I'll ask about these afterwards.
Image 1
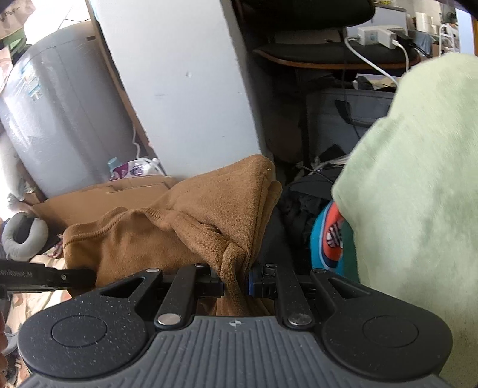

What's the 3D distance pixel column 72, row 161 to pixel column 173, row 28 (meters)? 0.63 metres
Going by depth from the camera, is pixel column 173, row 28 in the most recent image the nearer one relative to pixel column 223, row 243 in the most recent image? nope
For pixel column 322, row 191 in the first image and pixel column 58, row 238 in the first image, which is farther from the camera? pixel column 58, row 238 in the first image
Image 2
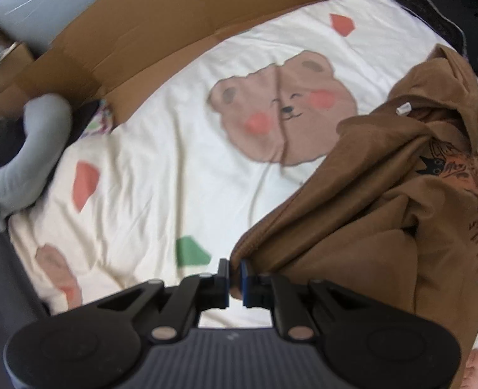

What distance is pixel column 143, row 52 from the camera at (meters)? 0.44 metres
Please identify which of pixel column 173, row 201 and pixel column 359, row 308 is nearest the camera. pixel column 359, row 308
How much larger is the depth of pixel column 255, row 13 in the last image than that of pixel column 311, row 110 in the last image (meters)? 0.09 metres
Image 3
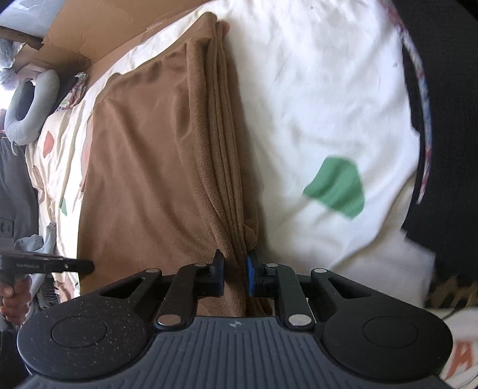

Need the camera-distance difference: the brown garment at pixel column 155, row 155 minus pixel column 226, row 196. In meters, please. 0.06 metres
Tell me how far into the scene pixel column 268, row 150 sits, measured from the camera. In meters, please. 0.20 metres
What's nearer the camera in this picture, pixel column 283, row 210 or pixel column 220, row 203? pixel column 220, row 203
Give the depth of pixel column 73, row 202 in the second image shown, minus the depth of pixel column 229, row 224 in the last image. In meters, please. 0.17 metres
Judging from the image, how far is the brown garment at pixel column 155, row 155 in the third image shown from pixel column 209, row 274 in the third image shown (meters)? 0.15 metres
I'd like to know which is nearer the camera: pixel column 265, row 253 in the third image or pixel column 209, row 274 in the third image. pixel column 209, row 274 in the third image
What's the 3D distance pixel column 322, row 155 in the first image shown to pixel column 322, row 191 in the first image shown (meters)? 0.28 metres
